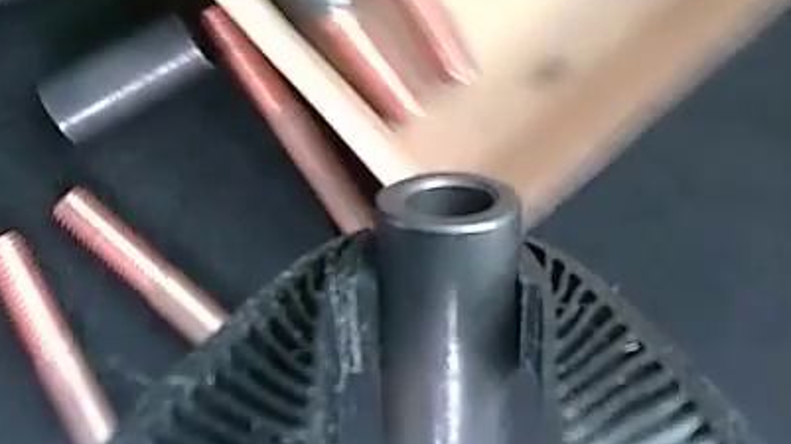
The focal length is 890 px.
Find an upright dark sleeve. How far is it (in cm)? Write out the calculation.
Position in the image: (450, 352)
Opposite edges: (381, 326), (519, 320)
Apparent size = sqrt((519 - 381)^2 + (326 - 320)^2) = 138 px
Real size: about 1.9 cm
Distance = focal length * real size / apparent size = 890 * 1.9 / 138 = 12.3 cm
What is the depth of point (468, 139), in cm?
25.3
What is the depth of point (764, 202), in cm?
28.3
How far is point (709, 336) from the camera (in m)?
0.282
